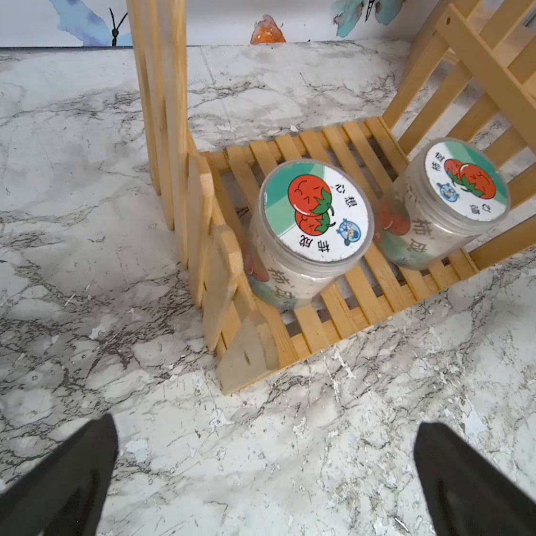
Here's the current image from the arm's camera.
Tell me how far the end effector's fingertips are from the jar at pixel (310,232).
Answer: 134 mm
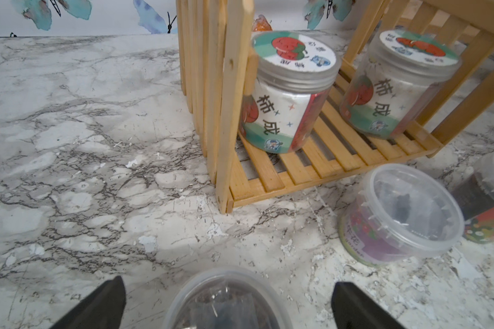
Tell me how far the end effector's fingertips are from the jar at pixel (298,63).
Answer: 169 mm
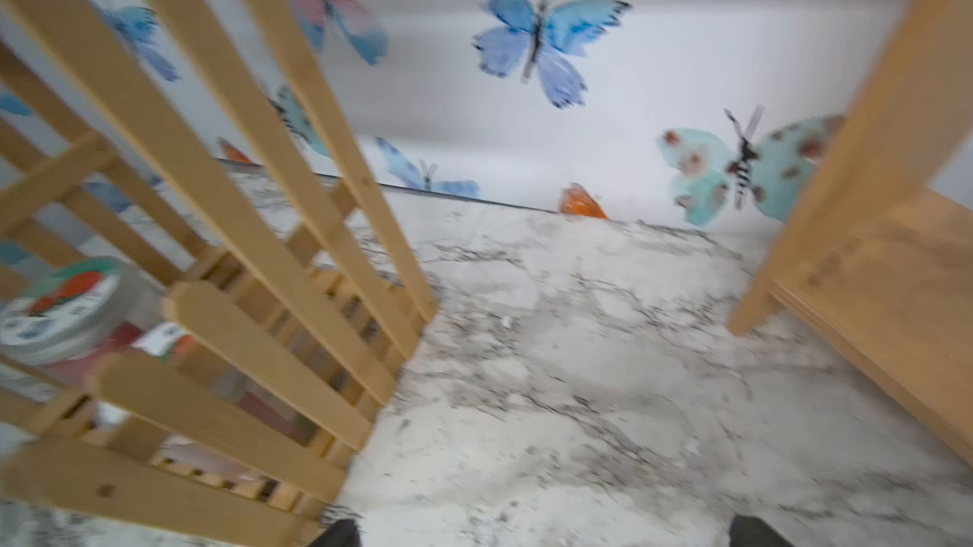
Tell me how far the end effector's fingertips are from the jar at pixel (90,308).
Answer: 349 mm
